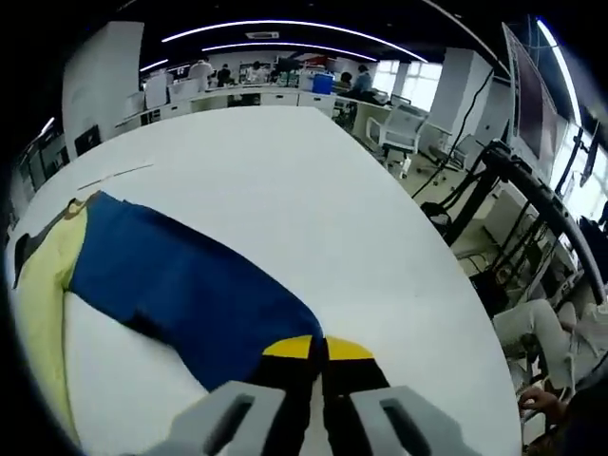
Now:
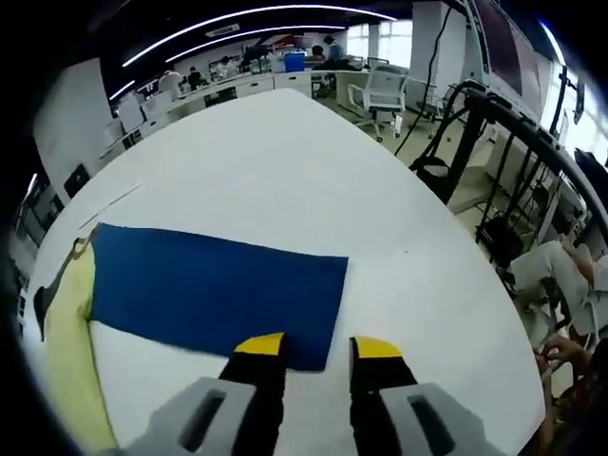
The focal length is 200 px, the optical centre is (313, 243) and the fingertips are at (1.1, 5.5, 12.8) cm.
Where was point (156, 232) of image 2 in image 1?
[154, 214]
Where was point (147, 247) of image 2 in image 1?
[142, 229]
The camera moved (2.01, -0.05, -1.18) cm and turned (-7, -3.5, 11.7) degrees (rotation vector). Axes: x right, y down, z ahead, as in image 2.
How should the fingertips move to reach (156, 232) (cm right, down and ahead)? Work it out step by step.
In image 1: (154, 214)
Lens distortion: too large to triangulate
Depth ~ 19.5 cm
Right of the camera ~ -19.9 cm
Down from the camera ~ -1.5 cm
From the fingertips = (right, down, depth) - fingertips = (-19.9, -1.5, 19.5) - (1.1, 5.5, 12.8) = (-21.0, -7.0, 6.7) cm
Would the fingertips close on that exact spot? no
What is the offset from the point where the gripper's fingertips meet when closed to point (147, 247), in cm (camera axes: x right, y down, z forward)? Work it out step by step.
In image 1: (142, 229)
Lens distortion: too large to triangulate
Depth ~ 18.2 cm
Right of the camera ~ -20.3 cm
Down from the camera ~ 0.4 cm
From the fingertips = (right, down, depth) - fingertips = (-20.3, 0.4, 18.2) - (1.1, 5.5, 12.8) = (-21.4, -5.1, 5.4) cm
Would the fingertips close on that exact spot? no
